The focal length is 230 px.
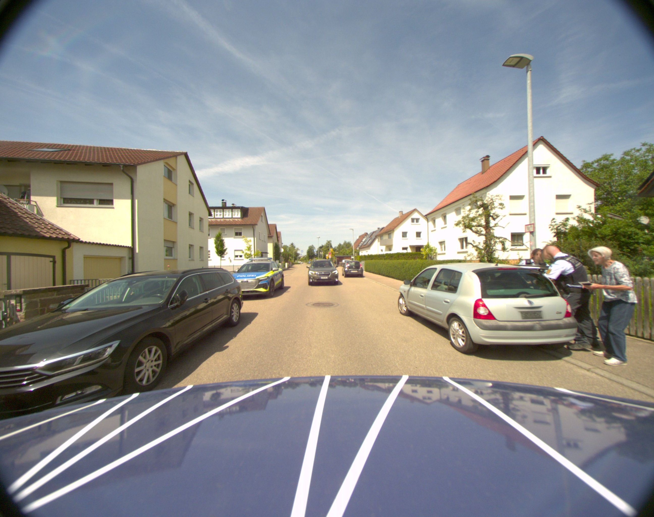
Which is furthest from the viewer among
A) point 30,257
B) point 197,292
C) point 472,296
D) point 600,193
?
point 600,193

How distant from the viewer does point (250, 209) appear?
3411 centimetres

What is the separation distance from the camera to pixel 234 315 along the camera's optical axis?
5.65 metres

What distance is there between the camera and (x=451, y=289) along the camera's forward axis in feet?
13.2

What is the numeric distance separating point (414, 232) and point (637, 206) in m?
24.5

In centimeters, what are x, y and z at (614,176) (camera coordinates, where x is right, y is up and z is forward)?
(3768, 1118, 3024)

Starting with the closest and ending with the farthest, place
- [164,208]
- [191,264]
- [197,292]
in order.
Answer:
1. [197,292]
2. [164,208]
3. [191,264]

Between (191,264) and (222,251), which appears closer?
(191,264)

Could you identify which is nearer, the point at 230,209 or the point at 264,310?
the point at 264,310

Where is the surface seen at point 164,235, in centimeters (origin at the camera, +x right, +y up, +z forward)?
(-1078, 169, 1516)

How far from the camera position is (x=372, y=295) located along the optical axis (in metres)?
10.4

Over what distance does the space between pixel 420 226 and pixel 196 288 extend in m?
42.1

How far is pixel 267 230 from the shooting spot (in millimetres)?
38403

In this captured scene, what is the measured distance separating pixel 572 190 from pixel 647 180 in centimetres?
1231

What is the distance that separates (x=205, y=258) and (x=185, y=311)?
20937 mm

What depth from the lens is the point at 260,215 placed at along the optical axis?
32331mm

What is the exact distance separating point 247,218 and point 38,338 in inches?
1204

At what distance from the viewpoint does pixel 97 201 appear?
1214 centimetres

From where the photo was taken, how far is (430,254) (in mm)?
28219

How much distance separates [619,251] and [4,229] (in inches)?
894

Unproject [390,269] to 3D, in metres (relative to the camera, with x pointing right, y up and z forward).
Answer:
(4.68, -0.62, 17.39)

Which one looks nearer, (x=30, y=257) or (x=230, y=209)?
(x=30, y=257)

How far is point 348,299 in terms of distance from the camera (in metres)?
9.39
